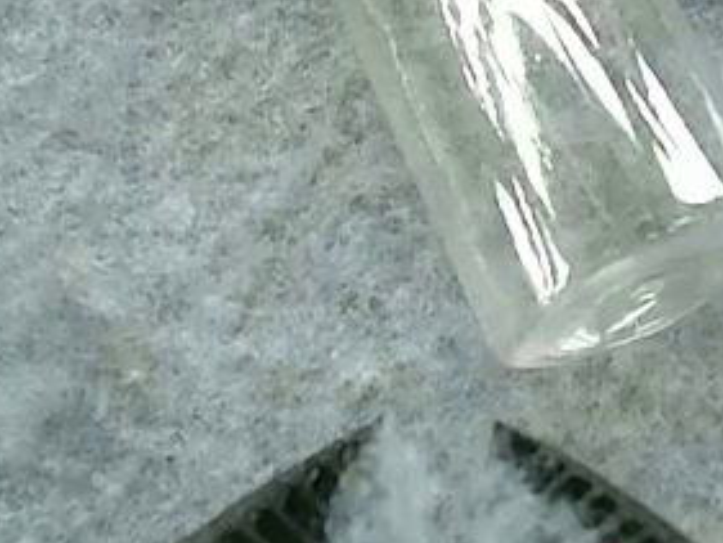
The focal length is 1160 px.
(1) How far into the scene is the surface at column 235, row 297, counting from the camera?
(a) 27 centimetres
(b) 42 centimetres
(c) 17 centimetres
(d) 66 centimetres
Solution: (c)
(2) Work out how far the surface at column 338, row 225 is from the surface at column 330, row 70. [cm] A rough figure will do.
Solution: 3 centimetres.
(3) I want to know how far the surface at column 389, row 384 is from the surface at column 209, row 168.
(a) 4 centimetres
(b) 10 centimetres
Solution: (a)
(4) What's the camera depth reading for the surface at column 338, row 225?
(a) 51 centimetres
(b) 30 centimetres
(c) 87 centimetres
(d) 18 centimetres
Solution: (d)
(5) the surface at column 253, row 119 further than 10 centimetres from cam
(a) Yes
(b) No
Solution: (a)
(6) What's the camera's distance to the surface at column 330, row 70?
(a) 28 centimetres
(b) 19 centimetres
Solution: (b)
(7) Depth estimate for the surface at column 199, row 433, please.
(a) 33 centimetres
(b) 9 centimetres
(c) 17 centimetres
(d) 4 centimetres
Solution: (c)
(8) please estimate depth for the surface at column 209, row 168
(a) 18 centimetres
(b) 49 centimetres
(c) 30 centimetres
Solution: (a)
